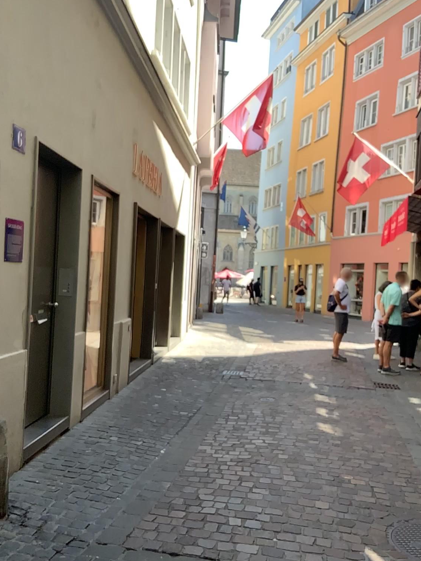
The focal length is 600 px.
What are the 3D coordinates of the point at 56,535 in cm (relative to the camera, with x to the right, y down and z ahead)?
(-83, 137, 323)

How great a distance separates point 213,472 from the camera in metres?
4.40

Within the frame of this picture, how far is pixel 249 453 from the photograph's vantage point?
4935mm

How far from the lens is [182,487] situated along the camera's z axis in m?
4.07

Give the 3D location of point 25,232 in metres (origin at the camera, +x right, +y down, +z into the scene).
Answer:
(-1.27, -0.33, 4.13)

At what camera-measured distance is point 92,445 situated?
16.1 feet

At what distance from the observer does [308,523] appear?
3.58 metres

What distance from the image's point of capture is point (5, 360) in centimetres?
392

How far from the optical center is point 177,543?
3.21 meters

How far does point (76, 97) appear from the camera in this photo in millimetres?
4992

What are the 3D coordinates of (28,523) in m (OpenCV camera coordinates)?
(-1.02, 1.36, 3.35)

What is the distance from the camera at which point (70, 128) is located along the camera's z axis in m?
4.91
